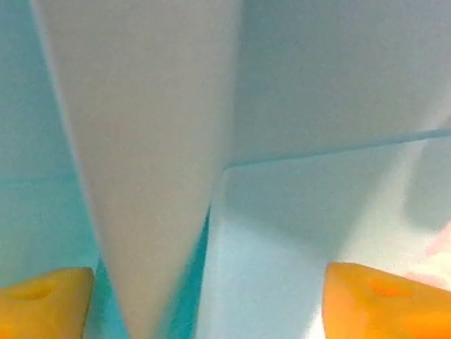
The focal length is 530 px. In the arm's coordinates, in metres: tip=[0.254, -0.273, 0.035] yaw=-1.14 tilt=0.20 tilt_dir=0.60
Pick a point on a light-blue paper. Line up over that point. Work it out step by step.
Light-blue paper: pixel (170, 34)
Spot straight below the gripper: (208, 266)
Gap right in the image ≈ -0.007 m
Gap up in the image ≈ 0.045 m
Image right, in the arm's axes = (cos(yaw), sin(yaw)) = (cos(-1.14), sin(-1.14)) = (0.418, -0.909)
Image up, in the arm's axes = (-sin(yaw), cos(yaw)) = (0.909, 0.418)
Move = gap right × image right + gap up × image up = -0.007 × (0.418, -0.909) + 0.045 × (0.909, 0.418) = (0.038, 0.025) m
Target = tip + move = (0.254, -0.273) + (0.038, 0.025) = (0.292, -0.248) m
Length of the move = √(0.038² + 0.025²) = 0.045 m
Lined up to begin with (within 0.02 m)? 0.045 ≥ 0.02, so no
